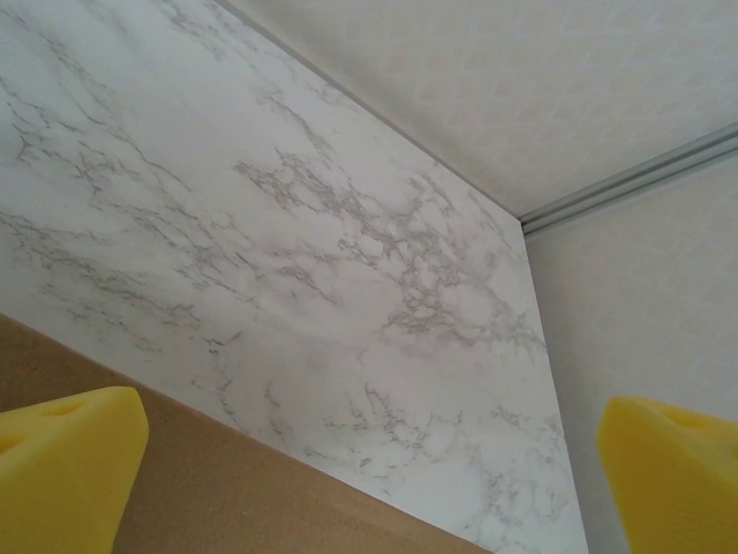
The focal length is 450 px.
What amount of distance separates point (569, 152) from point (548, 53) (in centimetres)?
20.9

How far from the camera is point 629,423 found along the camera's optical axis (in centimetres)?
8.4

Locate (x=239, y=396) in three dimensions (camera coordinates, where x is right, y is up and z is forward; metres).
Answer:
(-0.086, -0.082, 0.303)

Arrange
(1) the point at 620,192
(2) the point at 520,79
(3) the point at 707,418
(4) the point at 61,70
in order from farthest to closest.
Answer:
(1) the point at 620,192 → (2) the point at 520,79 → (4) the point at 61,70 → (3) the point at 707,418

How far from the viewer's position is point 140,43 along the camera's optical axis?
0.34 m

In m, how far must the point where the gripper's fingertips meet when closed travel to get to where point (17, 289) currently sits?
0.23

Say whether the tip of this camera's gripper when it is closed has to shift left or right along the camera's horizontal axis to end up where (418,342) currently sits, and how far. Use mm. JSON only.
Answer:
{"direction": "right", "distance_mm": 51}

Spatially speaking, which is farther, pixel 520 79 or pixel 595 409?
pixel 595 409

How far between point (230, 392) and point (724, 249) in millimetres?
690

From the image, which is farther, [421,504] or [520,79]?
[520,79]

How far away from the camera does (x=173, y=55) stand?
1.168 feet

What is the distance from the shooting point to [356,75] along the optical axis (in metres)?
0.54

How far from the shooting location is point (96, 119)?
29.3cm

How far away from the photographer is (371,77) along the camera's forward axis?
0.54 metres

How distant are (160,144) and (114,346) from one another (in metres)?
0.15

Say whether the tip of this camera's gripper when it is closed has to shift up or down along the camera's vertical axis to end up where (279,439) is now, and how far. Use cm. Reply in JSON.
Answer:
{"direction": "down", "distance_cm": 8.5}

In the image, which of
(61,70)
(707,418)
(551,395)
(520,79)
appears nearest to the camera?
(707,418)

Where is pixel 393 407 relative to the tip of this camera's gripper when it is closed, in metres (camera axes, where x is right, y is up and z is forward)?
(0.023, -0.091, 0.315)

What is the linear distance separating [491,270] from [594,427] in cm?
29.1

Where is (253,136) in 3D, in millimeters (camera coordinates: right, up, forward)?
(-99, 120, 391)

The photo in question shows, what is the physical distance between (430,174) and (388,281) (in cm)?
21.3

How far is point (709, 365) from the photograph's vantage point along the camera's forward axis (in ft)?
1.99

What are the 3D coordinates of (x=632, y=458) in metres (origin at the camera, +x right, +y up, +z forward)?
(0.049, -0.034, 0.083)

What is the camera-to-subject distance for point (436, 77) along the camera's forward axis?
1.787ft

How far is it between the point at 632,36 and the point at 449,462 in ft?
1.64

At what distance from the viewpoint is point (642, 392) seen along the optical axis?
0.65m

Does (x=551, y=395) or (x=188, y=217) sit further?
(x=551, y=395)
